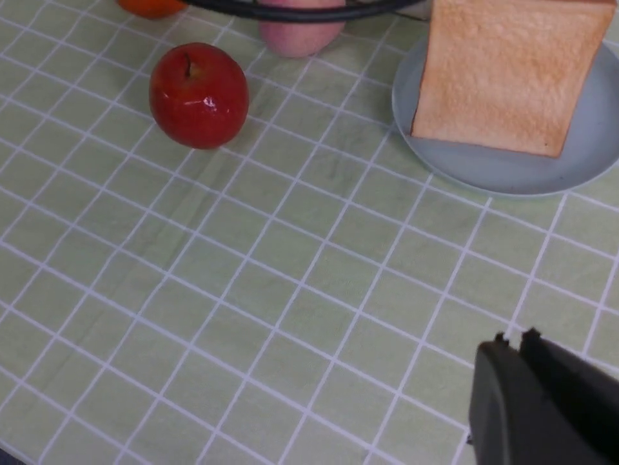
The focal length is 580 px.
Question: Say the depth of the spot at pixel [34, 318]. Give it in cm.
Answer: Looks like 44.4cm.

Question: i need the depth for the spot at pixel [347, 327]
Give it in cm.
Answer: 41.8cm.

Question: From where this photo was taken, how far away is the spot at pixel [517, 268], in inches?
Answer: It's about 16.9in away.

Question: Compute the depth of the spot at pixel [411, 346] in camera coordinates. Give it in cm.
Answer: 40.8cm, roughly.

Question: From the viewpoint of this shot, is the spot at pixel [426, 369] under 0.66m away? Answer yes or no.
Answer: Yes.

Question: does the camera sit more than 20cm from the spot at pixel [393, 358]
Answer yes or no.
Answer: Yes.

